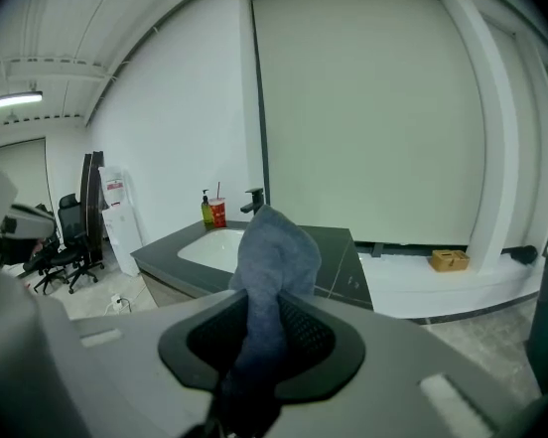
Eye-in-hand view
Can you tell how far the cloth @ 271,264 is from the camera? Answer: 10.1 cm
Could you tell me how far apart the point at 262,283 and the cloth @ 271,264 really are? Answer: 1.5 cm
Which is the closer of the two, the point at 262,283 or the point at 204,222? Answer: The point at 262,283
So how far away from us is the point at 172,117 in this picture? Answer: 81.0 cm
